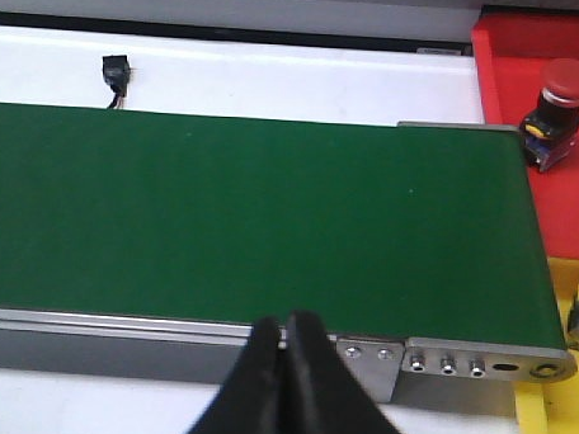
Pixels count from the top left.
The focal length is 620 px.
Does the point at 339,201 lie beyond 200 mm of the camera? yes
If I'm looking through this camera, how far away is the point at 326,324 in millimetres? 310
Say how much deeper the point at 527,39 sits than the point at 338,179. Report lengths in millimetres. 163
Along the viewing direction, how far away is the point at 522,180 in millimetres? 369
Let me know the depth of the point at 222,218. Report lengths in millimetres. 351
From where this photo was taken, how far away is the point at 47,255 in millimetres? 334
